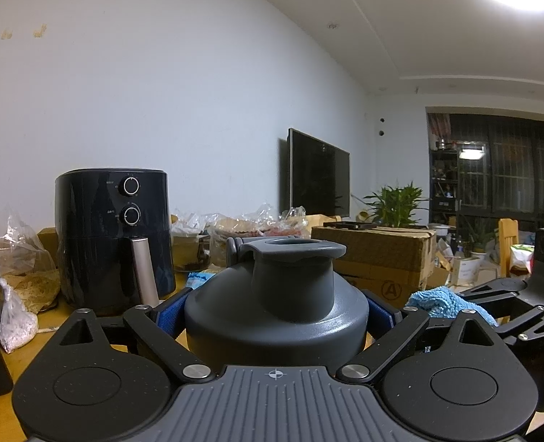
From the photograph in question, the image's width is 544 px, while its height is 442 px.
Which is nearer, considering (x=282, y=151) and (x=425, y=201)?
(x=282, y=151)

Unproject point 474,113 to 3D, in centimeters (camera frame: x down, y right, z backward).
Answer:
(-147.0, 268.2, -259.7)

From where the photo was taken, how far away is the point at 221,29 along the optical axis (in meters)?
1.138

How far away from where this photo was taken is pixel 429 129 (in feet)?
9.509

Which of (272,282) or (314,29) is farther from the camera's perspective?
(314,29)

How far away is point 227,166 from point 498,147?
3527 mm

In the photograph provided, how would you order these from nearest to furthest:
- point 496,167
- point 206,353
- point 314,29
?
point 206,353 < point 314,29 < point 496,167

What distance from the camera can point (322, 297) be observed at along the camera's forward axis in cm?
9.8

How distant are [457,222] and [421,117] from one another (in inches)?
55.93

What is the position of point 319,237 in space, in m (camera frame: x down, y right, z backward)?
(0.034, 0.098, -0.543)

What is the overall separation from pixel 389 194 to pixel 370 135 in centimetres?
152.1

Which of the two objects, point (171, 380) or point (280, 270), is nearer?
point (171, 380)

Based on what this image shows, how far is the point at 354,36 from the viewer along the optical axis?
1889 millimetres

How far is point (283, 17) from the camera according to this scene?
157.5 centimetres

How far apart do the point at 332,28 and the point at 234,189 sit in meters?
1.694

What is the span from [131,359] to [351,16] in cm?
238.5

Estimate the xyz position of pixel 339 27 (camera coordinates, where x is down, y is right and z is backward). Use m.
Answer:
(-1.634, 0.561, -1.774)

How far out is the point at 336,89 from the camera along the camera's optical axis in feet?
7.506

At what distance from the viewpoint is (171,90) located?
976 mm

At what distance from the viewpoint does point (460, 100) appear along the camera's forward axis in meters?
2.548

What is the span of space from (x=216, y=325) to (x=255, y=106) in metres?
1.483

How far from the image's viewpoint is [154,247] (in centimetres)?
52.6

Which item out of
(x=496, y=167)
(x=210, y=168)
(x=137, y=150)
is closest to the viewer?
(x=137, y=150)
